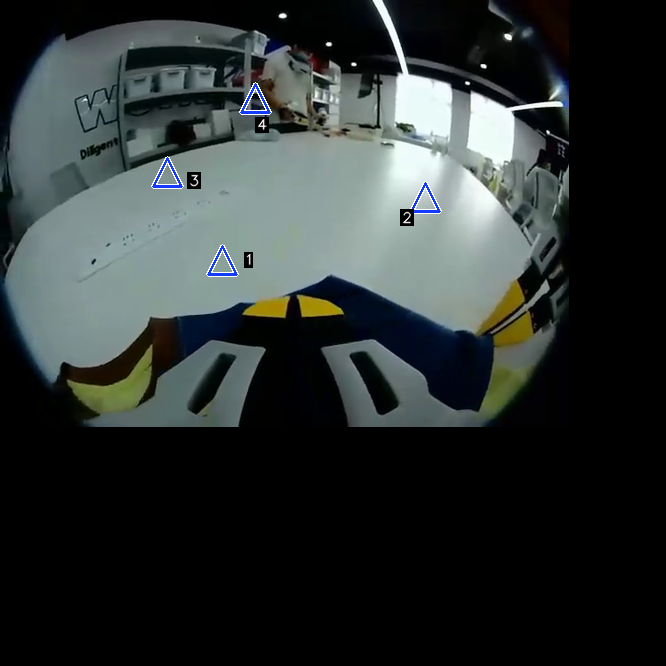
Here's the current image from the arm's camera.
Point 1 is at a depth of 16 cm.
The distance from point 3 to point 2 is 61 cm.
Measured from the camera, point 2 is 28 cm away.
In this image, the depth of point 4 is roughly 268 cm.
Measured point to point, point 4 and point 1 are 322 cm apart.
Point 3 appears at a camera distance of 44 cm.
